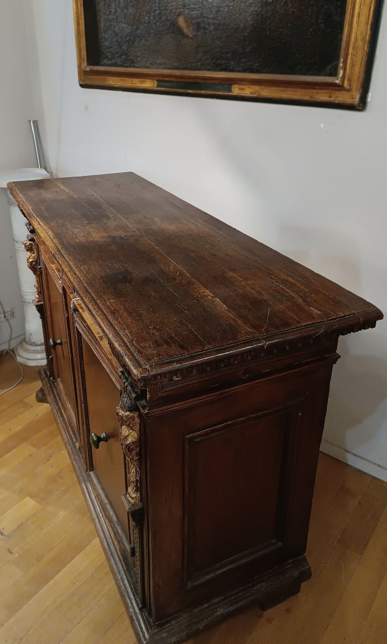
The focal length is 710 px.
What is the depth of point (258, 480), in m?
1.88
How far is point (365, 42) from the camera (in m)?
2.02
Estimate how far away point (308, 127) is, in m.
2.26
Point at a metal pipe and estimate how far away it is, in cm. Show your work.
Pixel: (38, 145)
Edges: (33, 120), (44, 169)
Apparent size = √((44 - 33)² + (169 - 120)²) = 50 px
Real size ≈ 24.0 cm
Distance from the camera = focal length · real size / apparent size = 710 · 24.0 / 50 = 340.8 cm
